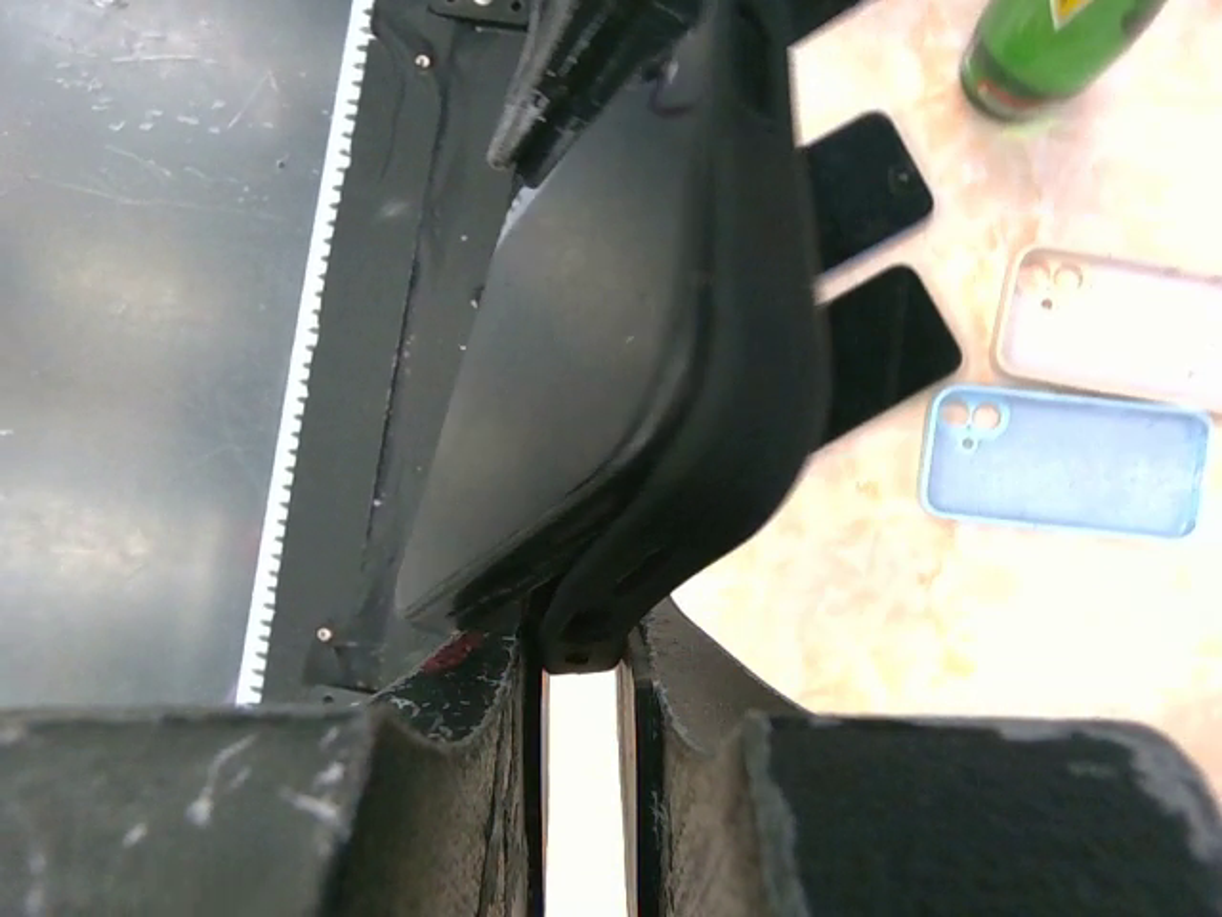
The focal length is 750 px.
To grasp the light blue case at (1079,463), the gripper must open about 0.075 metres.
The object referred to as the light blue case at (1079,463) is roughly 0.153 metres long.
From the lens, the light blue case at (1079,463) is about 0.419 metres away.
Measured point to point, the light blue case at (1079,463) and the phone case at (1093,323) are 0.079 metres apart.
